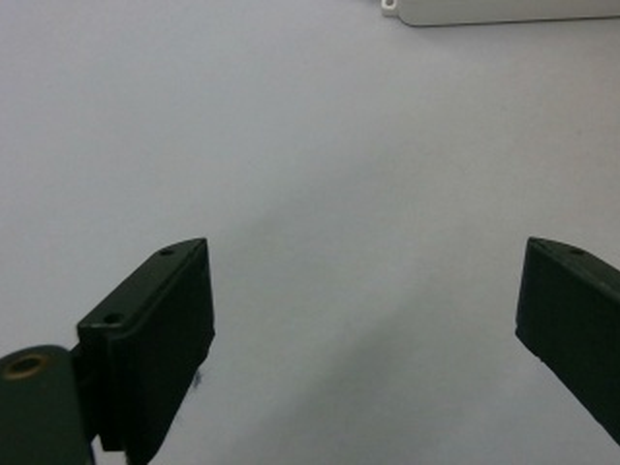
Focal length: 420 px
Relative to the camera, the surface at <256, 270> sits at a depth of 17.4 cm.
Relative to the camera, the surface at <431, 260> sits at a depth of 16.0 cm.
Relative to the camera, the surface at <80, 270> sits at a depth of 19.2 cm.
